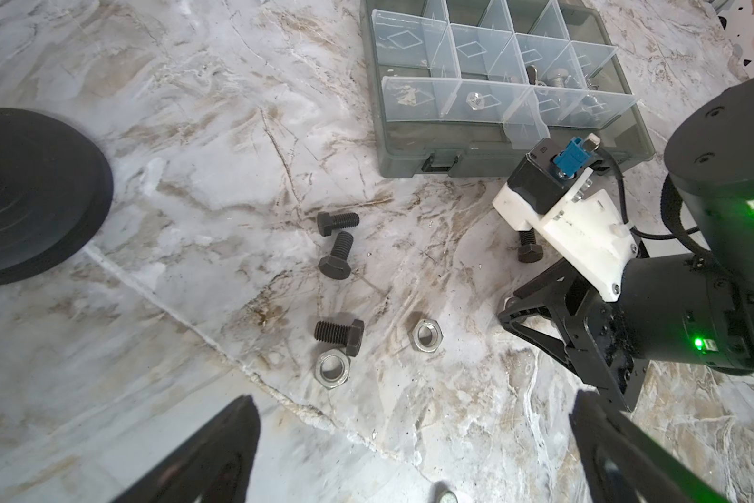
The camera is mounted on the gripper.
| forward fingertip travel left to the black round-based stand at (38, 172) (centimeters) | 14.1 |
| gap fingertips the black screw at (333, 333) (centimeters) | 15.0 |
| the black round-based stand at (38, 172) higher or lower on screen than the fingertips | higher |
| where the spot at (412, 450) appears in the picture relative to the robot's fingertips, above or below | below |
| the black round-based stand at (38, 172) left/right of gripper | left |
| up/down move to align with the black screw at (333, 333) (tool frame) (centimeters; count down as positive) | 7.9 |
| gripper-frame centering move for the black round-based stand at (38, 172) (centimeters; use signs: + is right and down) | [-24.8, -2.4] |
